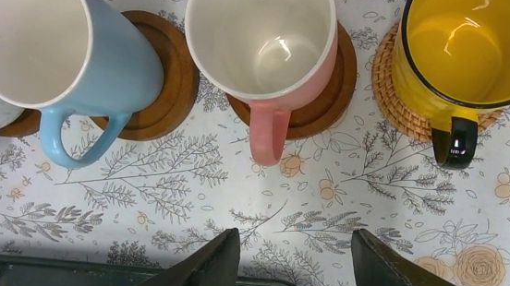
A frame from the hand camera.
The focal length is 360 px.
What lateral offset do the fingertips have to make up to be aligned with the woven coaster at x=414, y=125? 9.2 cm right
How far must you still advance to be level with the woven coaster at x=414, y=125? 14.1 cm
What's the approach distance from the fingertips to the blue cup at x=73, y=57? 16.9 cm
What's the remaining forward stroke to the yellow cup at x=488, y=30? 17.4 cm
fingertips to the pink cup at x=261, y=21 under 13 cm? no
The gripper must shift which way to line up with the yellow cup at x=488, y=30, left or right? right
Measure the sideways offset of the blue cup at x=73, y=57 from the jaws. 16.9 cm left
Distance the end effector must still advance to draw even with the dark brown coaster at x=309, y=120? 14.9 cm
